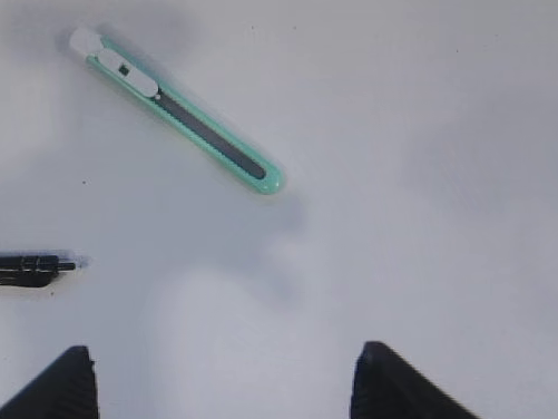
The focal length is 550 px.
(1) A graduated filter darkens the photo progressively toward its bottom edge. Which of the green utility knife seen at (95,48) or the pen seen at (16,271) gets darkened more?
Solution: the pen
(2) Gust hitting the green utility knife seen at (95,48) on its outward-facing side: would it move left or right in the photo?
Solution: right
